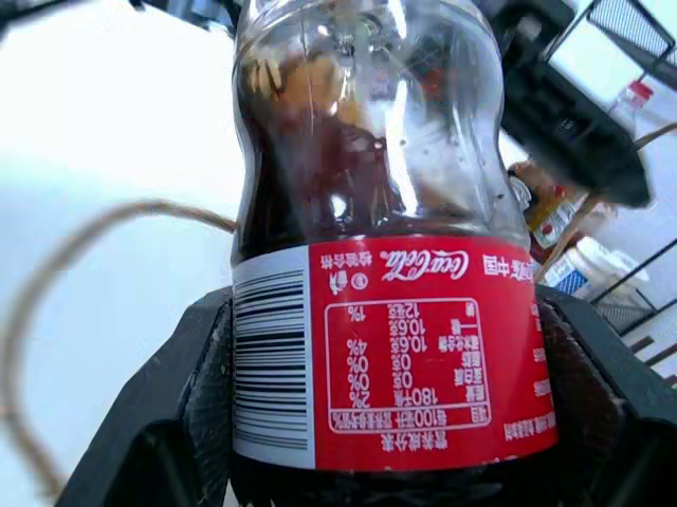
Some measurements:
Can you tell if the bottle at [390, 242] is more than 40 mm away from the camera?
yep
Distance of point [233, 353] from the lens? (Unit: mm) Leave out the unit.
77
From where this photo was taken, how far away is point [285, 216]? (Unit: mm) Leave out the unit.
71
Say the depth of point [286, 411]. (Unit: mm) Leave out the unit.
63
Estimate the distance from the camera to point [201, 477]. (Unit: mm) Leave out the unit.
64
Is point [326, 413] less than 30 mm away from where the picture was taken?
nope
More than 200 mm between the camera and point [271, 404]?
nope
